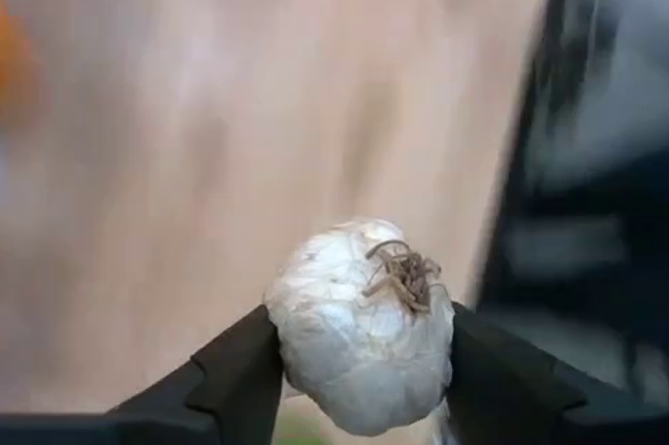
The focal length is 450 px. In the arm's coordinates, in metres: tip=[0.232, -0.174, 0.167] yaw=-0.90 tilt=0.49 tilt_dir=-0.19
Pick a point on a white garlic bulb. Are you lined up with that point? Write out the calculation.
White garlic bulb: pixel (360, 324)
Spot straight below the gripper: (364, 326)
Gap right in the picture ≈ -0.012 m
Gap up in the picture ≈ 0.006 m
Picture right, in the arm's axes = (cos(yaw), sin(yaw)) = (cos(-0.90), sin(-0.90)) = (0.622, -0.783)
Picture up, in the arm's axes = (-sin(yaw), cos(yaw)) = (0.783, 0.622)
Move = gap right × picture right + gap up × picture up = -0.012 × (0.622, -0.783) + 0.006 × (0.783, 0.622) = (-0.003, 0.013) m
Target = tip + move = (0.232, -0.174) + (-0.003, 0.013) = (0.229, -0.161) m
Distance to move = √((-0.003)² + 0.013²) = 0.013 m
Lined up (within 0.02 m)? 0.013 < 0.02, so yes
